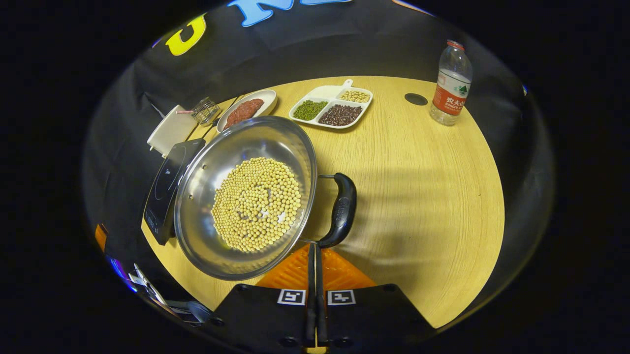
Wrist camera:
Operator: Which is at less depth: the steel pot near (256, 142) or the wooden table near (418, 187)?
Robot: the wooden table
Operator: I want to know how far the point at (237, 152) is from the camera.
Robot: about 0.263 m
Operator: what is distance between the steel pot near (256, 142) and the wooden table near (418, 187)
Robot: about 0.266 m
Operator: Next, the distance between the point at (266, 133) and the point at (210, 200).
Robot: about 0.174 m
Operator: Check: the point at (266, 133) nearer than 0.4 m to camera? Reply YES or NO.
Robot: YES
